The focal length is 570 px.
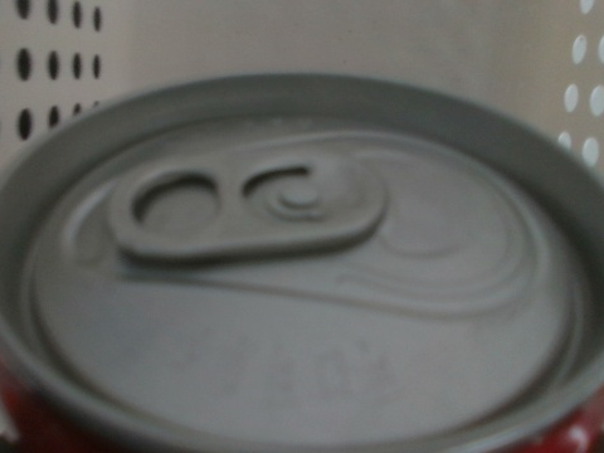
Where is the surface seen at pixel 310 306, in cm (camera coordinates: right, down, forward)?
(0.2, 1.9, 13.7)

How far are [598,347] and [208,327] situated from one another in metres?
0.077

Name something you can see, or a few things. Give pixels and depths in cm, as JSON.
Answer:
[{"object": "red can", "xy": [301, 290], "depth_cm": 14.7}]

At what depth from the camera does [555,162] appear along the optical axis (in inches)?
5.57

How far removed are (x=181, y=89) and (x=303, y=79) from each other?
3.3 cm

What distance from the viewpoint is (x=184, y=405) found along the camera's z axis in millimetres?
90

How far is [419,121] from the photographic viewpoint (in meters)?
0.147

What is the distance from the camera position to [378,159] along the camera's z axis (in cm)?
14.3

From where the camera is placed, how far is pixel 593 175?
0.160 metres

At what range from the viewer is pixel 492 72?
0.229m

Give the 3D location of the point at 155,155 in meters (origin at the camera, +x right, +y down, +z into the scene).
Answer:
(-0.034, -0.017, 0.131)

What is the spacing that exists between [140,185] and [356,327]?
0.056m

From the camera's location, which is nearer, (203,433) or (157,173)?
(203,433)

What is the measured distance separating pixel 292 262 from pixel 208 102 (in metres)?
0.048

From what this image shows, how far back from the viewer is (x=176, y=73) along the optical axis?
0.760 feet

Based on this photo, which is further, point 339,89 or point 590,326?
point 339,89

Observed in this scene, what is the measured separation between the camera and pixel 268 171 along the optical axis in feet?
0.445
